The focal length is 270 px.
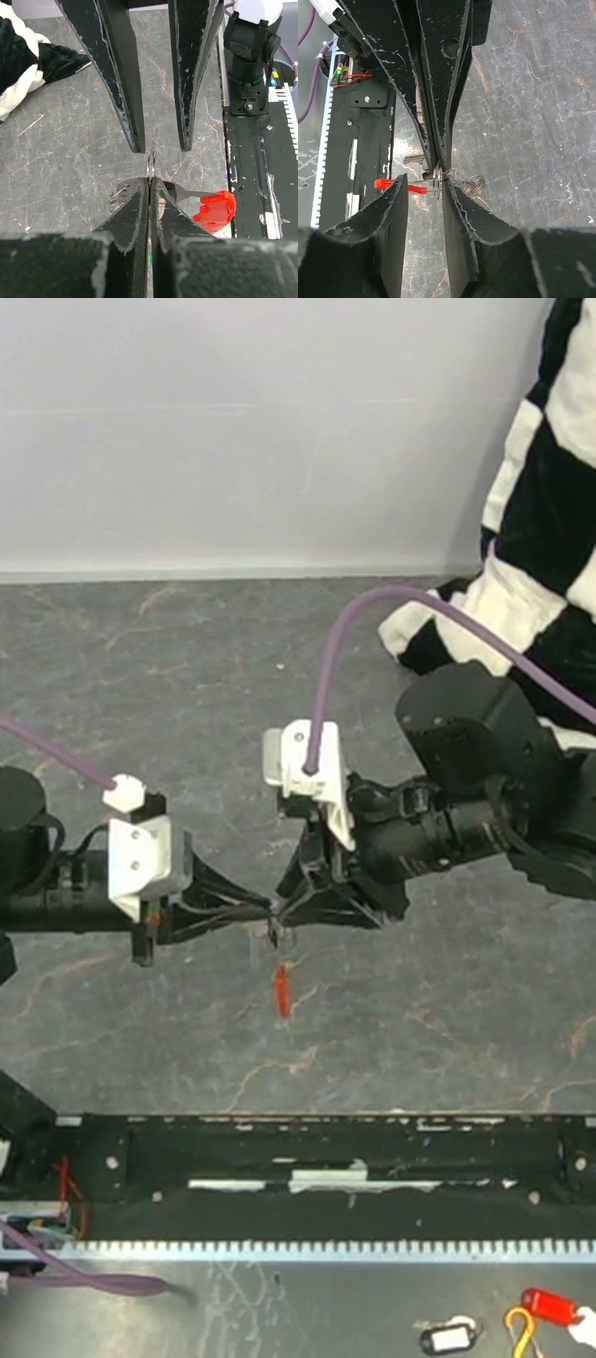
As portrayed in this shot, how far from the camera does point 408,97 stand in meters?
0.136

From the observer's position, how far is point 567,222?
447mm

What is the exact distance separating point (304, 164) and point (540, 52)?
1.562 feet

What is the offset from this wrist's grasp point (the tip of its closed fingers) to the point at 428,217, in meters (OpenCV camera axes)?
(-0.018, 0.096, 0.294)

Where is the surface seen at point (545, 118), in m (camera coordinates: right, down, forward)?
(0.173, -0.053, 0.484)

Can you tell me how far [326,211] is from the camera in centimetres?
43.7

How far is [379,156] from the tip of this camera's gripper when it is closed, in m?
0.330

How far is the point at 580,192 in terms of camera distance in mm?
458

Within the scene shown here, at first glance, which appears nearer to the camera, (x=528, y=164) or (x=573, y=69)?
(x=528, y=164)

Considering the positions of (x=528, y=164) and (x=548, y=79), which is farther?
(x=548, y=79)

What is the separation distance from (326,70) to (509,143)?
363 millimetres

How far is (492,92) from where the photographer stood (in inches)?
19.41

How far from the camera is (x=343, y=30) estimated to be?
36.3 centimetres

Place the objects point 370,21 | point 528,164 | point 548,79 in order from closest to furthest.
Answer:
point 370,21 < point 528,164 < point 548,79

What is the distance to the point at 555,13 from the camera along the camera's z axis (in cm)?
53.1

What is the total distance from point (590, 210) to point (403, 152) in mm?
323

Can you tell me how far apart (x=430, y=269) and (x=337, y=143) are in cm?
26.5

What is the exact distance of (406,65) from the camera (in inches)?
4.89

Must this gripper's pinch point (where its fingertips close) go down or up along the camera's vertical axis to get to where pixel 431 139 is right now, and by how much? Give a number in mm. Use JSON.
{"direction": "up", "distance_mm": 22}

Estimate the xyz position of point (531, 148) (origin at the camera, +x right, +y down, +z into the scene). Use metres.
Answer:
(0.143, -0.002, 0.472)

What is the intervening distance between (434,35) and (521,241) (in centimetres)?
9.8

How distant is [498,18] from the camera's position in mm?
527

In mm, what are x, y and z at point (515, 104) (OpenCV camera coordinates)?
(121, -79, 489)

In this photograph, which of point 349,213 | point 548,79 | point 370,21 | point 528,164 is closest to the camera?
point 370,21

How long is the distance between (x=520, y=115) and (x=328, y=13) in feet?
1.118

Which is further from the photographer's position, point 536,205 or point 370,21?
point 536,205

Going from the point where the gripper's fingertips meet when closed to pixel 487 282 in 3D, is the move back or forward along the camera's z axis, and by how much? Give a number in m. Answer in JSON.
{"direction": "back", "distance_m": 0.097}
